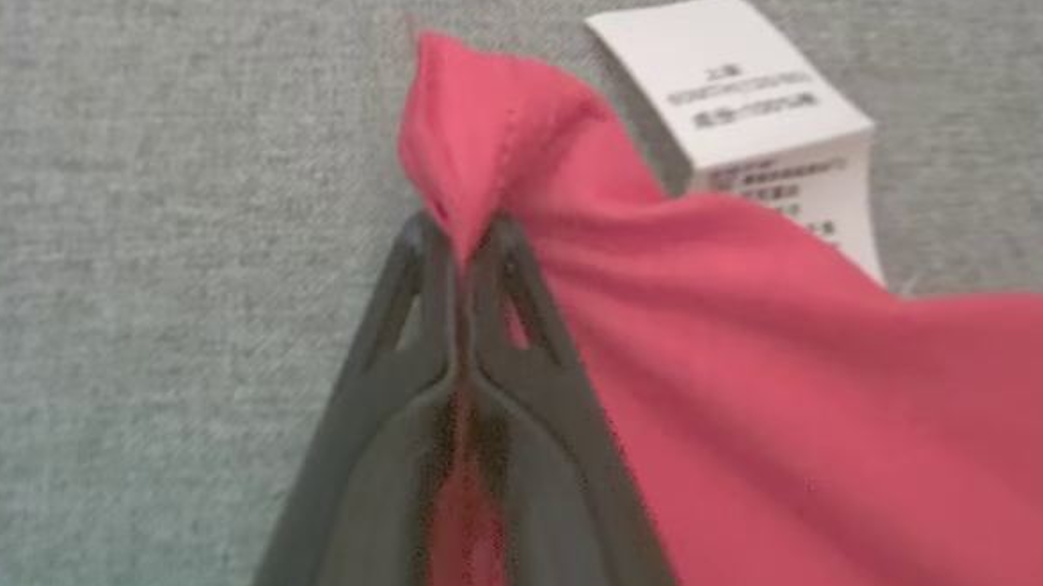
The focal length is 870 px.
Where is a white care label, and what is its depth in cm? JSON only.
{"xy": [748, 103], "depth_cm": 12.1}
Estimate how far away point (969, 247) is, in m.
0.122
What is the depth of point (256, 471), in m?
0.097
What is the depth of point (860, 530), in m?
0.102
